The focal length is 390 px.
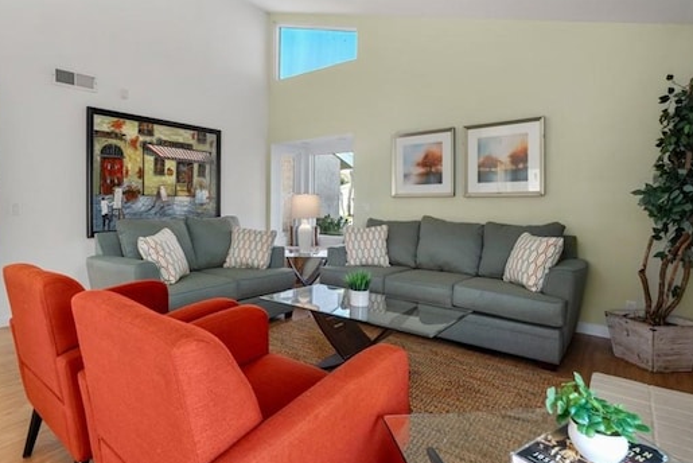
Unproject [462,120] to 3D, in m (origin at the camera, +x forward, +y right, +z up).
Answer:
(4.26, 1.22, 1.20)

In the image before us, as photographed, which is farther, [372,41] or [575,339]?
[372,41]

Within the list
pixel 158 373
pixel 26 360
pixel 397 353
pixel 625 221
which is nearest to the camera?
pixel 158 373

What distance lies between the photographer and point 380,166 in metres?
4.86

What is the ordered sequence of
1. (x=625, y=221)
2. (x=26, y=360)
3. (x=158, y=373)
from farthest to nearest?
(x=625, y=221) > (x=26, y=360) > (x=158, y=373)

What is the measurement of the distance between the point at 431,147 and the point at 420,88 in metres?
0.71

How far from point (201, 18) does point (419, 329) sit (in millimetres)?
4761

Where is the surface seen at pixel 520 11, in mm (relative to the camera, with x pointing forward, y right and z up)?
(3528, 1528, 1960)

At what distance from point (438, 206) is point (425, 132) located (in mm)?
846

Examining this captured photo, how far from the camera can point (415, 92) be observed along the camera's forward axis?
455 centimetres

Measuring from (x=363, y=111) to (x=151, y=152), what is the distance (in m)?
2.63

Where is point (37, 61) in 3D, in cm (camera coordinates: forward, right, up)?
(338, -292, 160)

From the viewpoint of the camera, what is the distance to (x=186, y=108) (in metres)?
4.74

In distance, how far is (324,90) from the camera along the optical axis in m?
5.27

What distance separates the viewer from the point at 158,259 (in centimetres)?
321

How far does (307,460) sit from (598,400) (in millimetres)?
675

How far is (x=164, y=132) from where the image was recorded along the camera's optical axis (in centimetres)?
449

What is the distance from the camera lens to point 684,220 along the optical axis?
2897mm

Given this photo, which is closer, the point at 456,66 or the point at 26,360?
the point at 26,360

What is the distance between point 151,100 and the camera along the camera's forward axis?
14.3 ft

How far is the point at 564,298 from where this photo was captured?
9.69ft

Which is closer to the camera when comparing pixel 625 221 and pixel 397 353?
pixel 397 353

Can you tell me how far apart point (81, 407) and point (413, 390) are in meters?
1.78
